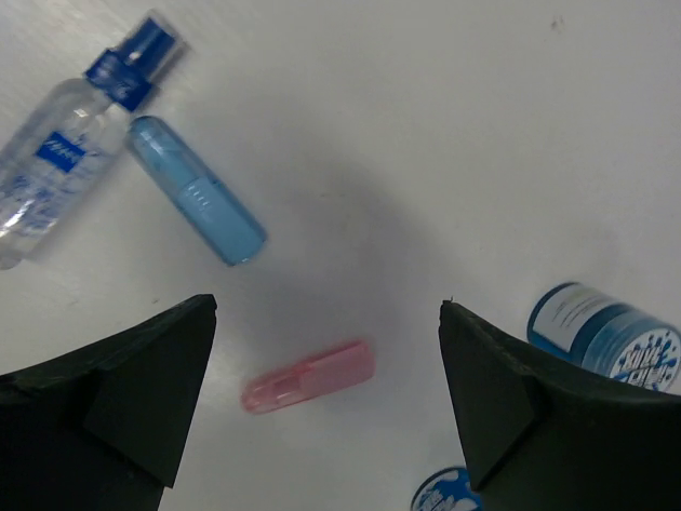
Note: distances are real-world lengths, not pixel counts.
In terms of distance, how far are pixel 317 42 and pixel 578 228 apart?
0.718ft

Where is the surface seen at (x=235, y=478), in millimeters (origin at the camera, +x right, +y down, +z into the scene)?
(-70, 149, 280)

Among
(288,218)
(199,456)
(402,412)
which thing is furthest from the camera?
(402,412)

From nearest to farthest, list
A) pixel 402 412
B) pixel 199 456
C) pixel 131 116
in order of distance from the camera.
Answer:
pixel 131 116, pixel 199 456, pixel 402 412

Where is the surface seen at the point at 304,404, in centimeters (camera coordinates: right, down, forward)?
(-2.4, 9.9, 27.9)

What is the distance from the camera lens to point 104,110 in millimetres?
178

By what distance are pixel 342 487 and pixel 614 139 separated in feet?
1.02

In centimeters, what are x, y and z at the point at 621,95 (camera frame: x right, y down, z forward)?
(18.5, -10.6, 27.8)

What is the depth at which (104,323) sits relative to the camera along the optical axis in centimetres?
22.8

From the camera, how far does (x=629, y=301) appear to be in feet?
1.10

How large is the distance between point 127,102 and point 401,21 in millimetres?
144

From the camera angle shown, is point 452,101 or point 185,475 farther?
point 185,475

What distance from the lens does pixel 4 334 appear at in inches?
8.49

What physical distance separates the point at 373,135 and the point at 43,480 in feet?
0.69

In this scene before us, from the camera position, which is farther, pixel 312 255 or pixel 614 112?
pixel 614 112

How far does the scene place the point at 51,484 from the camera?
7.0cm

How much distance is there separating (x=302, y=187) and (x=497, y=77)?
0.13 meters

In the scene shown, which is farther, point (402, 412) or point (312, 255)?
point (402, 412)

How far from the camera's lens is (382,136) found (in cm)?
24.1

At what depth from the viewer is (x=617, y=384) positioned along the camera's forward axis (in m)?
0.08

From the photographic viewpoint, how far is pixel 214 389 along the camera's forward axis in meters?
0.26

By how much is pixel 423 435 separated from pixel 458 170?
0.644ft

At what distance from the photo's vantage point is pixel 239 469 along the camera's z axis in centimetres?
27.9
